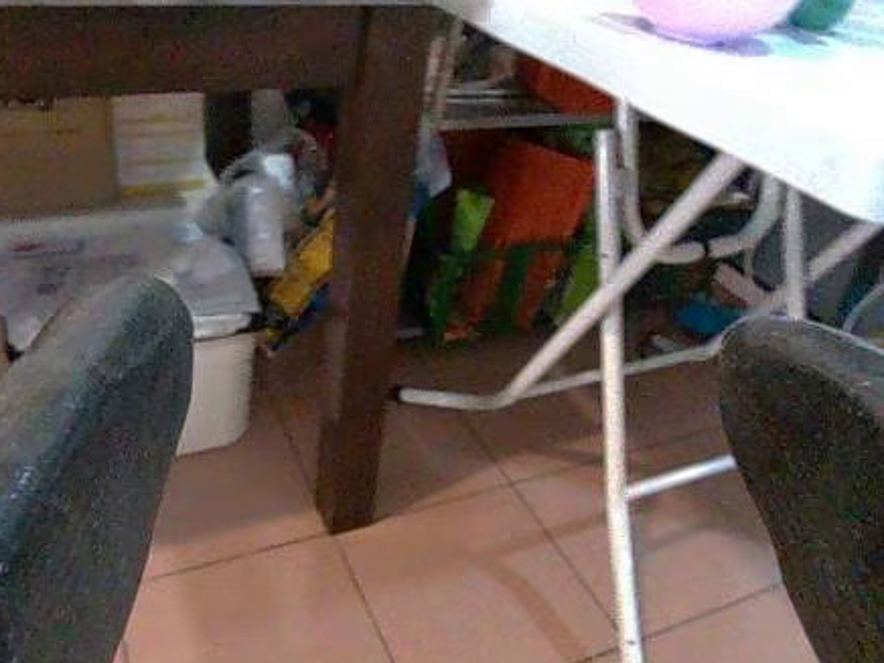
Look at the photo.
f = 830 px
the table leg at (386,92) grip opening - 0.072 m.
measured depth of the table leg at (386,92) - 0.768 m.
